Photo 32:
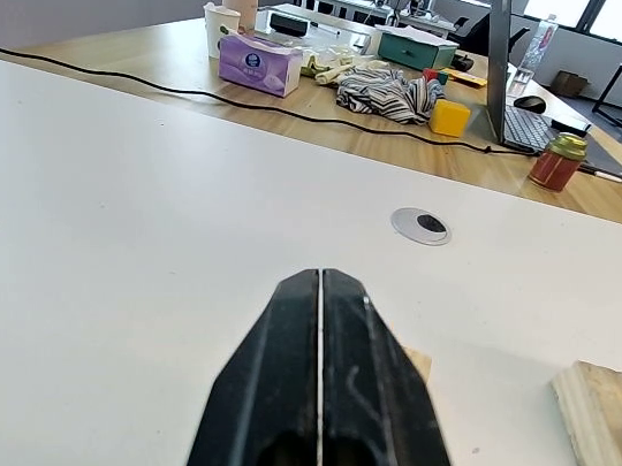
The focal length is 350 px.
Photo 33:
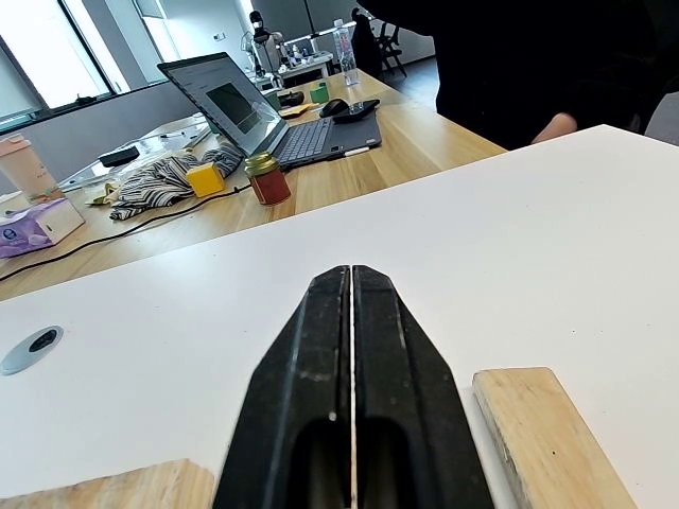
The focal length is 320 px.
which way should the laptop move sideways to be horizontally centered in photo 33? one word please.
right
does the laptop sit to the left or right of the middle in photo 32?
right
